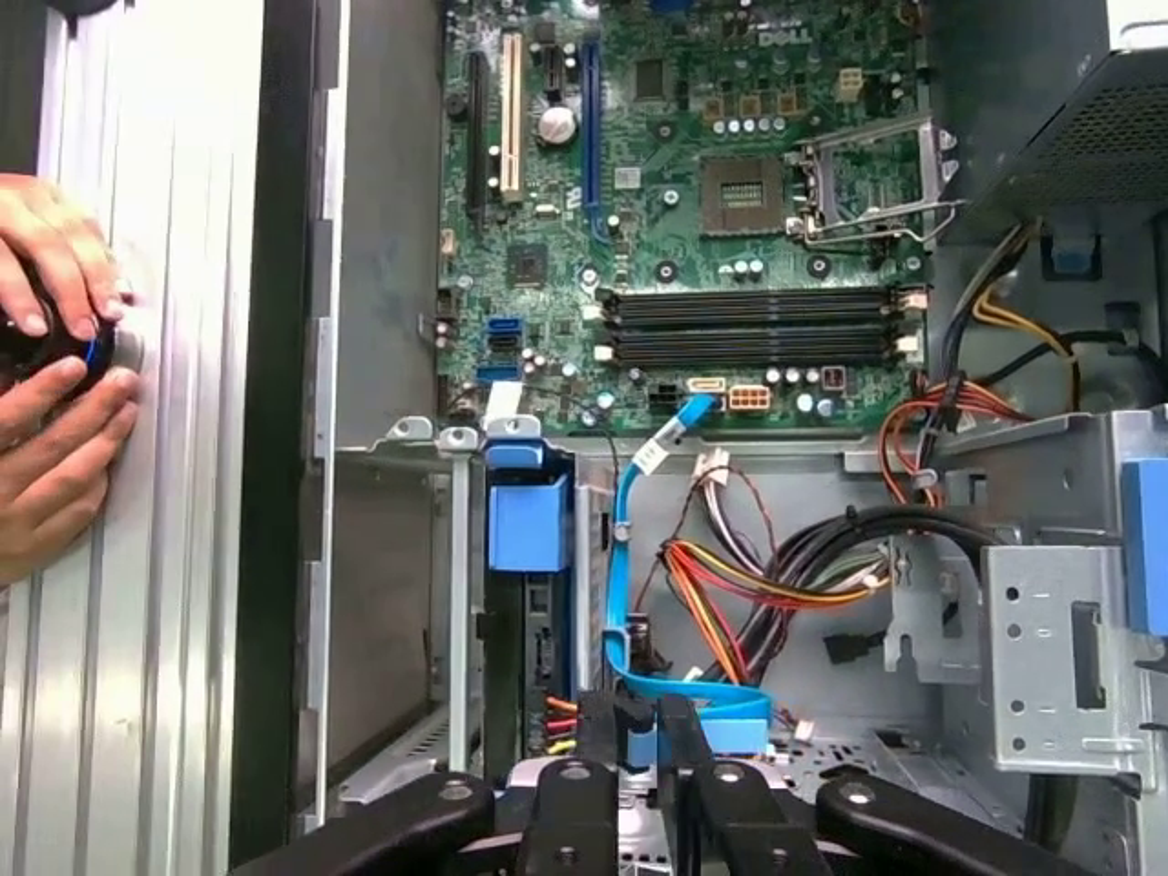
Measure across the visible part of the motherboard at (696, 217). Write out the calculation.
Actual size ≈ 24.3 cm
Edge pixels: (444, 217), (931, 217)
Size in pixels = 931 − 444 = 487 px
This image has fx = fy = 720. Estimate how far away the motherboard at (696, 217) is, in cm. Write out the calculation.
Distance = focal length × actual size / size in pixels = 720 × 24.3 / 487 = 35.9 cm
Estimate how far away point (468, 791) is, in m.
0.105
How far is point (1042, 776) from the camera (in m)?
0.205
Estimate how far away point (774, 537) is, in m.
0.358
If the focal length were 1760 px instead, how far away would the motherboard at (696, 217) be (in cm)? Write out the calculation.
Distance = focal length × actual size / size in pixels = 1760 × 24.3 / 487 = 87.8 cm
